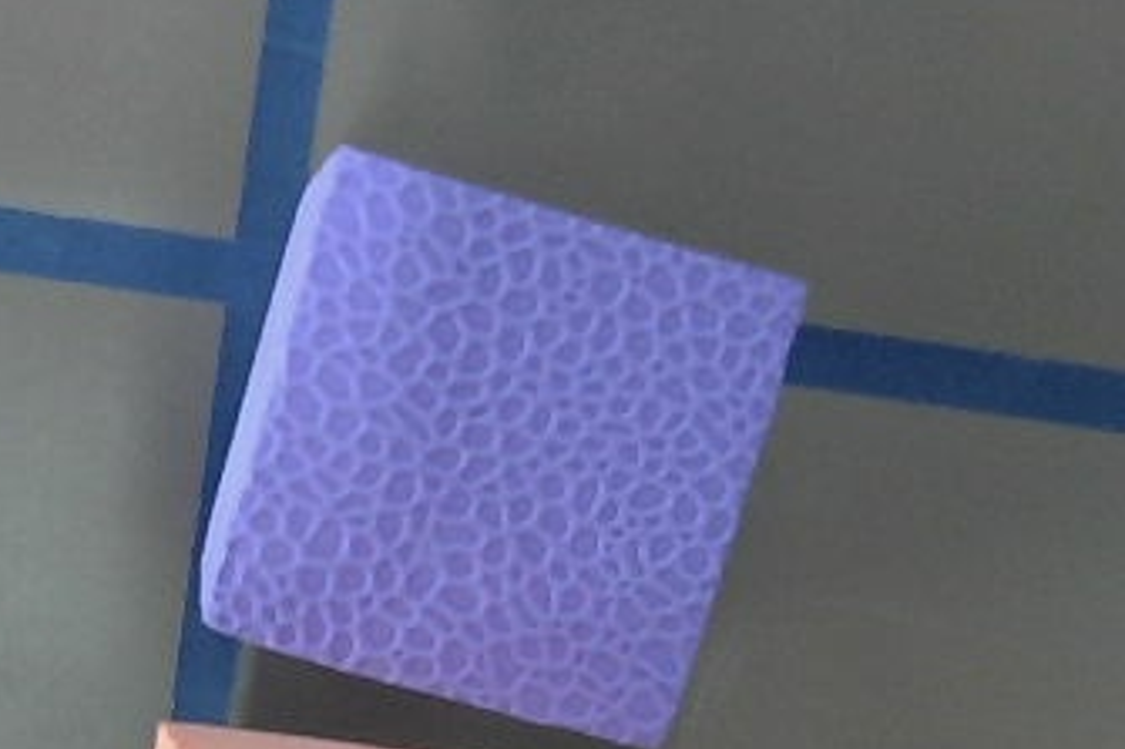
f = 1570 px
For the purple block at (x=505, y=414), the width is 0.06 m.
